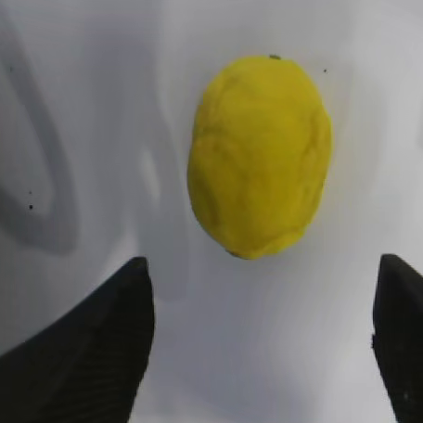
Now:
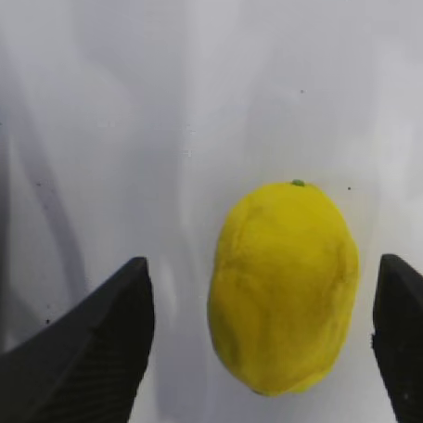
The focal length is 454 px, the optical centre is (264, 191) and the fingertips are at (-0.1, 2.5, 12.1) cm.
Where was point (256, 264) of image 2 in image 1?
[234, 129]
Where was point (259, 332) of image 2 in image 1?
[236, 193]
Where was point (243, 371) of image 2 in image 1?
[221, 230]
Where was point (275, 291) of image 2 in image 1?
[251, 155]
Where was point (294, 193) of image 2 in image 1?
[270, 65]
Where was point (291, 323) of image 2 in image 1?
[267, 185]
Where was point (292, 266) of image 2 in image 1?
[268, 132]
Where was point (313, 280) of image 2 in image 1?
[288, 145]
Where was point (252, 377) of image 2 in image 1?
[230, 236]
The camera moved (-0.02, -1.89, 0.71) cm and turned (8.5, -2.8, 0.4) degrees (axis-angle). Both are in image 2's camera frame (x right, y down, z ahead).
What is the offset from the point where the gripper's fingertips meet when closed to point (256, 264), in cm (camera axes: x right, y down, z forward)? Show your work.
Match in image 1: (234, 129)
Lens distortion: small
Without the rotation = (234, 129) rotated by (-8.5, 2.8, -0.4) degrees = (256, 197)
Parallax in y = 197 - 264 = -67 px
Pixels from centre = 197 - 191 = 6 px
Depth = (focal length * move down - pixels from centre * move ahead) / parallax = (454 * (-1.89) - 6 * 0.71) / (-67) = (-858.06 - 4.26) / (-67) = -862.32 / (-67) = 12.9 cm
Right of the camera = (x - centre x) * depth / focal length = (256 - 264) * 12.9 / 454 = -0.2 cm
Down from the camera = (y - centre y) * depth / focal length = (264 - 191) * 12.9 / 454 = 2.1 cm
Offset = (right, down, depth) - fingertips = (-0.2, 2.1, 12.9) - (-0.1, 2.5, 12.1) = (-0.1, -0.4, 0.8) cm
Would closing now pinch that exact spot? maybe
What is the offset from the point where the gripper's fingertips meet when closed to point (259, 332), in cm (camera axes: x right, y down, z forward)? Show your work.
Match in image 1: (236, 193)
Lens distortion: small
Without the rotation = (236, 193) rotated by (-8.5, 2.8, -0.4) degrees = (258, 261)
Parallax in y = 261 - 332 = -71 px
Pixels from centre = 261 - 191 = 70 px
Depth = (focal length * move down - pixels from centre * move ahead) / parallax = (454 * (-1.89) - 70 * 0.71) / (-71) = (-858.06 - 49.7) / (-71) = -907.76 / (-71) = 12.8 cm
Right of the camera = (x - centre x) * depth / focal length = (259 - 264) * 12.8 / 454 = -0.1 cm
Down from the camera = (y - centre y) * depth / focal length = (332 - 191) * 12.8 / 454 = 4.0 cm
Offset = (right, down, depth) - fingertips = (-0.1, 4.0, 12.8) - (-0.1, 2.5, 12.1) = (0.0, 1.5, 0.7) cm
Would closing now pinch that exact spot? maybe
